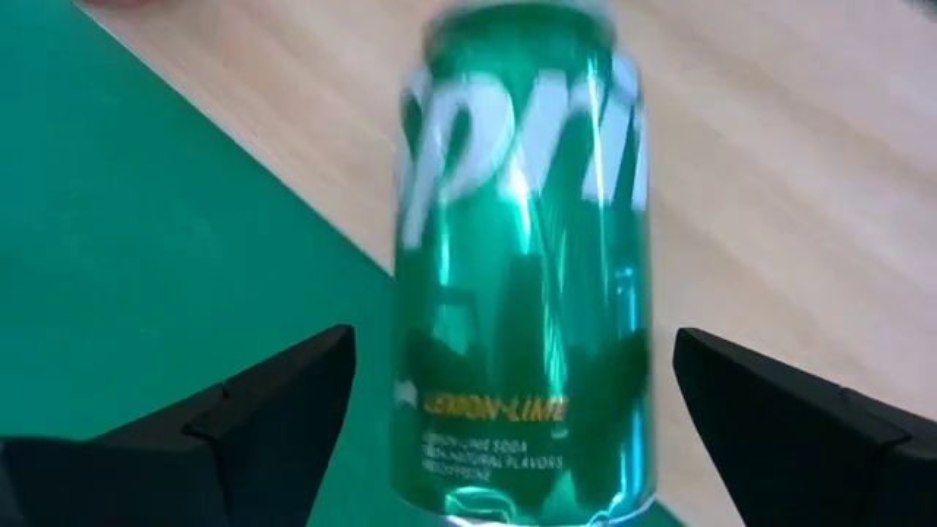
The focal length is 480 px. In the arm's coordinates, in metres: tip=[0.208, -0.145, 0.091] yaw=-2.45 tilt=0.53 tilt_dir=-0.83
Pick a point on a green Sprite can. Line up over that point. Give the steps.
Green Sprite can: pixel (521, 434)
Spot straight below the gripper: (522, 347)
Gap right in the picture ~ -0.001 m
Gap up in the picture ~ -0.014 m
Picture right, in the arm's axes = (cos(yaw), sin(yaw)) = (cos(-2.45), sin(-2.45)) = (-0.770, -0.638)
Picture up, in the arm's axes = (-sin(yaw), cos(yaw)) = (0.638, -0.770)
Move = gap right * picture right + gap up * picture up = -0.001 * (-0.770, -0.638) + (-0.014) * (0.638, -0.770) = (-0.008, 0.011) m
Target = tip + move = (0.208, -0.145) + (-0.008, 0.011) = (0.200, -0.134) m
Length of the move = sqrt((-0.008)**2 + 0.011**2) = 0.014 m
Lined up before the move (within 0.02 m)? 0.014 < 0.02, so yes
